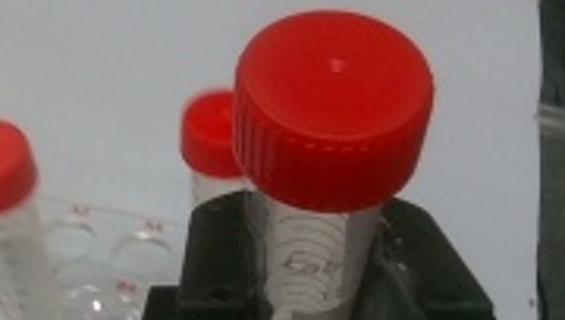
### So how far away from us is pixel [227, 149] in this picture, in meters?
around 0.153 meters

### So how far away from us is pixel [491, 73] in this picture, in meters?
around 0.399 meters

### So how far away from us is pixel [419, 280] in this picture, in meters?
around 0.077 meters

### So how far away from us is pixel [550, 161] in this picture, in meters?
around 1.277 meters

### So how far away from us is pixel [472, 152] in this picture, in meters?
around 0.350 meters

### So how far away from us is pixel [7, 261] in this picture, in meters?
around 0.158 meters

